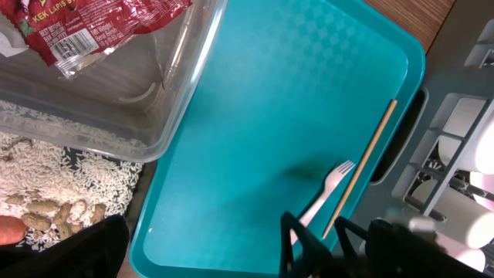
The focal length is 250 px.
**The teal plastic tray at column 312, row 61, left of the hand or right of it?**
Right

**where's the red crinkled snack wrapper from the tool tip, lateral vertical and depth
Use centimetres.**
14.1 centimeters to the left; 6.5 centimeters up; 14.6 centimeters forward

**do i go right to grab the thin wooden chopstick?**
Yes

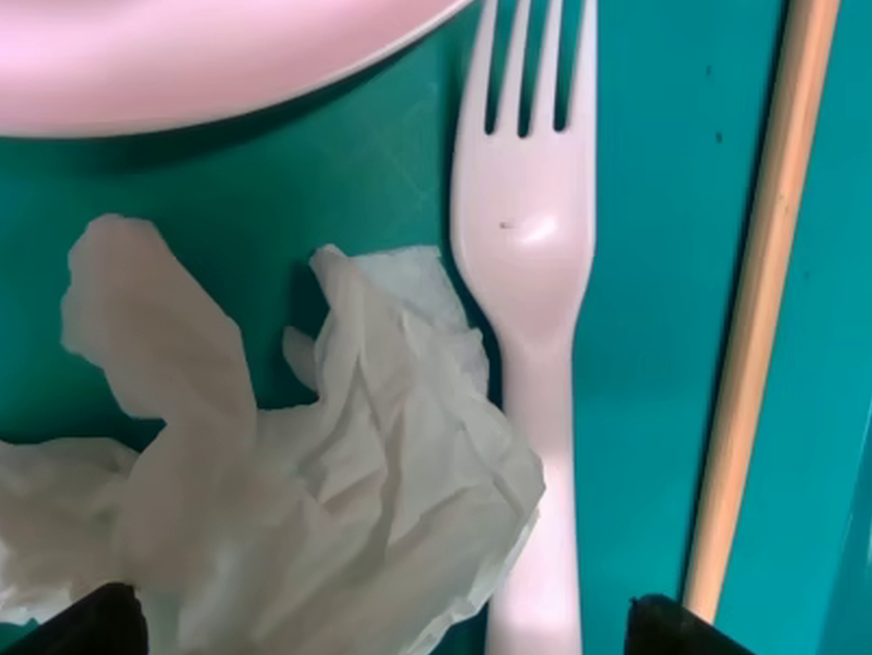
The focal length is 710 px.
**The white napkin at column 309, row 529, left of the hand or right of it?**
Left

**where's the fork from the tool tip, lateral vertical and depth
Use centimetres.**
2.3 centimeters to the right; 5.0 centimeters up; 4.8 centimeters forward

